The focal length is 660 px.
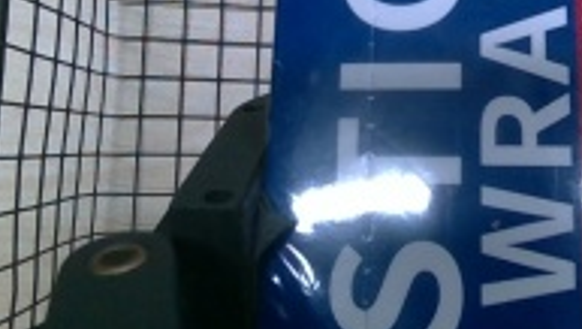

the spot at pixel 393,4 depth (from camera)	8 centimetres.
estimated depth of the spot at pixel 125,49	23 centimetres.
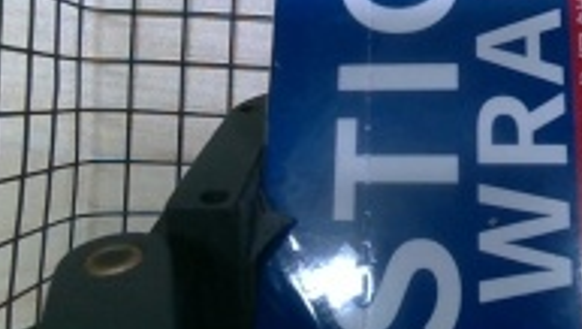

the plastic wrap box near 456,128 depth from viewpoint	7 centimetres.
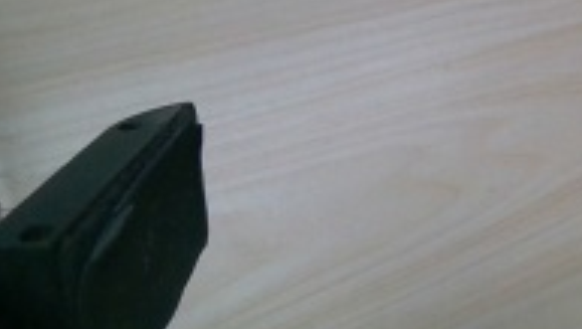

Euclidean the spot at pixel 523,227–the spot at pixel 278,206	10 centimetres.
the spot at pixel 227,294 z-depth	24 centimetres.
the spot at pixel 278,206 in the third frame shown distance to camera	25 centimetres.
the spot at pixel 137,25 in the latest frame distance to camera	26 centimetres.
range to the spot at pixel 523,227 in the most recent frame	26 centimetres.
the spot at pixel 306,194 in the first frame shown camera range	8 centimetres.
